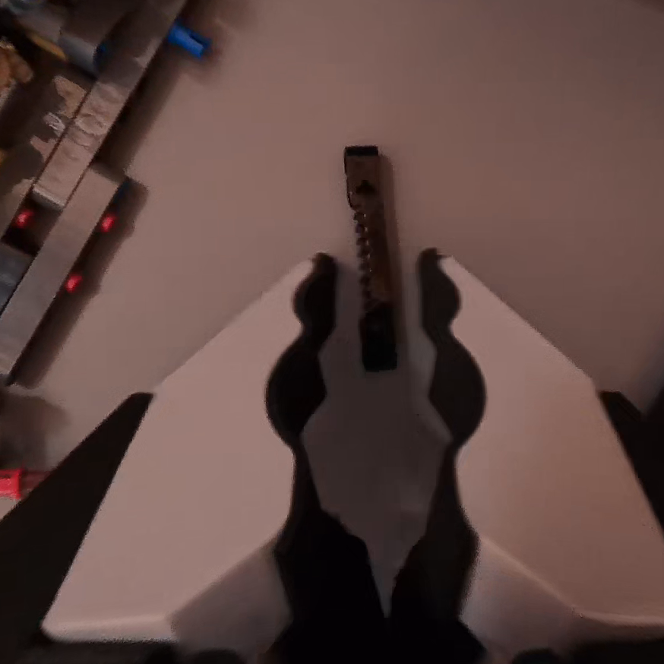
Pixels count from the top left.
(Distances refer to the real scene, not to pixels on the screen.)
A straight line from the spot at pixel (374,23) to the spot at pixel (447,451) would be 11.1 cm long.
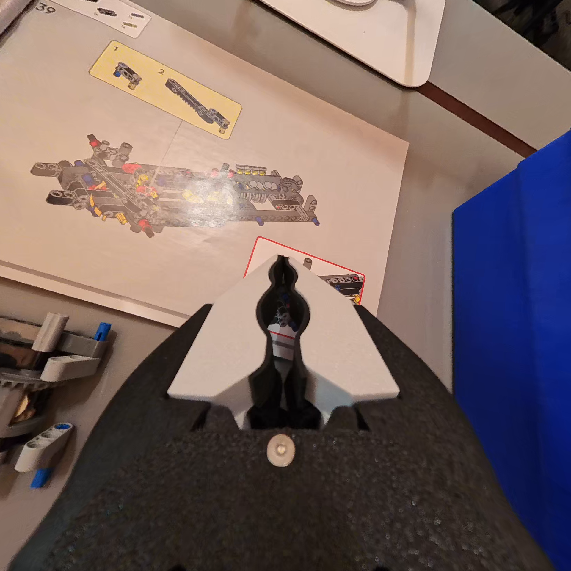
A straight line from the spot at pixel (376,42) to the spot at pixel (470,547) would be 31.9 cm long.
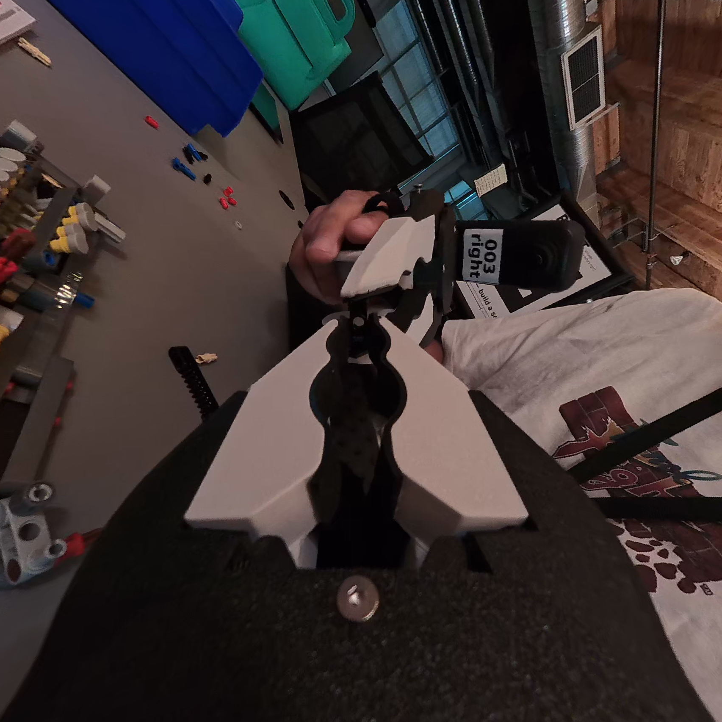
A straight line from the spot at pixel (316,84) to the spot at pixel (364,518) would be 132.7 cm long.
